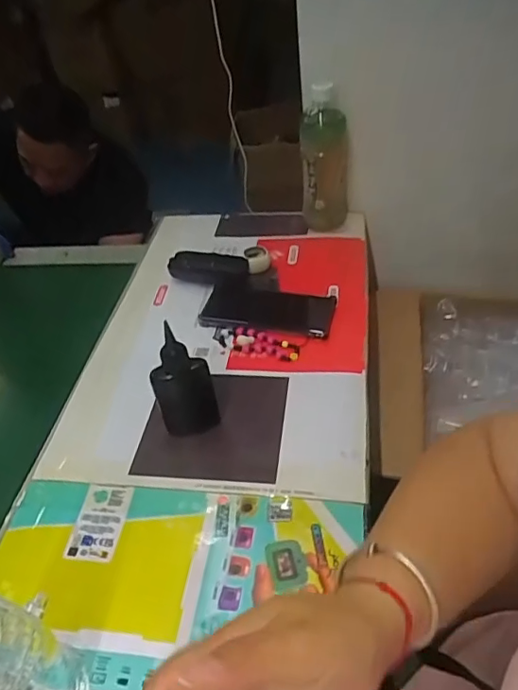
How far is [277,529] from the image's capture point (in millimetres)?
477

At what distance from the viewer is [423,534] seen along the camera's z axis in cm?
35.8

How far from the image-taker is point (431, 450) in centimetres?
40.4

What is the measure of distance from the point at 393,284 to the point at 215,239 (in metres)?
0.288

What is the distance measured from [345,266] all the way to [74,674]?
0.594 meters

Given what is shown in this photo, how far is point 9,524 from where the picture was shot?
50.0 centimetres

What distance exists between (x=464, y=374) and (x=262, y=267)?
0.357 meters

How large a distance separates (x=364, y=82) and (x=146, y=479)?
1.599ft

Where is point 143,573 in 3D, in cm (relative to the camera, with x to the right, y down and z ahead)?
(-9.9, 19.5, 45.9)

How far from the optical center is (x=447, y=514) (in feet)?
1.190

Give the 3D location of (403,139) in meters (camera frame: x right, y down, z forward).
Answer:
(0.205, -0.292, 0.762)

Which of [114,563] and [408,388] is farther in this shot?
[408,388]

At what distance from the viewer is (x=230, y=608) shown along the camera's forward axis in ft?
1.414

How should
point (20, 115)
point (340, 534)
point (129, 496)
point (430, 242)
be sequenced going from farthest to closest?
point (20, 115) > point (430, 242) > point (129, 496) > point (340, 534)

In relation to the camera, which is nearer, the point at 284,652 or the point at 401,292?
the point at 284,652

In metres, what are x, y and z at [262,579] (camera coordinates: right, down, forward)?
(0.003, 0.196, 0.446)

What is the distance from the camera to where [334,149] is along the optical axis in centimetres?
74.6

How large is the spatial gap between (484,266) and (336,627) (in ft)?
2.330

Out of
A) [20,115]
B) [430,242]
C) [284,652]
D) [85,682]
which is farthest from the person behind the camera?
[20,115]

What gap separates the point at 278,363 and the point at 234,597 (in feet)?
0.873

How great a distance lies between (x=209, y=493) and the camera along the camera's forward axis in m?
0.507

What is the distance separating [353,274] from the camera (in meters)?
0.754

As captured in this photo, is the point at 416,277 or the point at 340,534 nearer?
the point at 340,534
